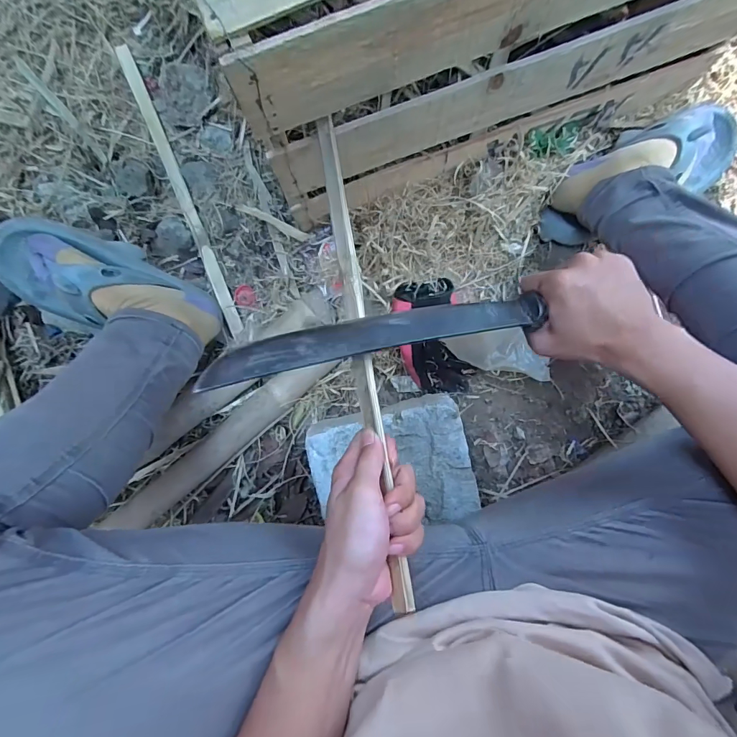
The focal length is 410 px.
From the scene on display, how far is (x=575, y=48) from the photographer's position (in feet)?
1.351

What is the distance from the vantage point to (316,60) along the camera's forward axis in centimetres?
31.2

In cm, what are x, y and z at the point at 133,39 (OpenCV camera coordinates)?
(-37.2, -51.9, 64.3)

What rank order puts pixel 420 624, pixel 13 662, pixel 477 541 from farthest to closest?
pixel 477 541
pixel 420 624
pixel 13 662

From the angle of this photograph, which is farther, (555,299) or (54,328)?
(54,328)

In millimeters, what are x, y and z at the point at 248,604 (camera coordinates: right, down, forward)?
(-84, 166, 287)

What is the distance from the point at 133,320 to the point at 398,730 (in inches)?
18.10

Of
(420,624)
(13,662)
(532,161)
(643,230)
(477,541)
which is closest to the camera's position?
(13,662)

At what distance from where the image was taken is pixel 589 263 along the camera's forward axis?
342mm

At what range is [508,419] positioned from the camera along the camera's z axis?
0.601m

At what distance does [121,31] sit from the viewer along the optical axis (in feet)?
2.108

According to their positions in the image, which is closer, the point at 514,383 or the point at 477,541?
the point at 477,541

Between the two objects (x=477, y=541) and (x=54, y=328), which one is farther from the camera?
(x=54, y=328)

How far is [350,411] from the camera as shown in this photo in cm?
60.7

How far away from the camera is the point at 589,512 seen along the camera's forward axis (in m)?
0.352

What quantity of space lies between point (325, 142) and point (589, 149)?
410mm

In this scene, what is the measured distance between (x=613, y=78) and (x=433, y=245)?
28.1cm

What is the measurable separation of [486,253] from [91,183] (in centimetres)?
62.1

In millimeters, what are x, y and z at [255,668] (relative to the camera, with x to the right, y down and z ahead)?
(-80, 213, 289)

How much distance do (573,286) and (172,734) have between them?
1.431 ft

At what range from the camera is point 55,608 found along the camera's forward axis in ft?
0.794

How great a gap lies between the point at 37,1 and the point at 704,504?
1075mm

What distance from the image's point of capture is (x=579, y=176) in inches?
21.59
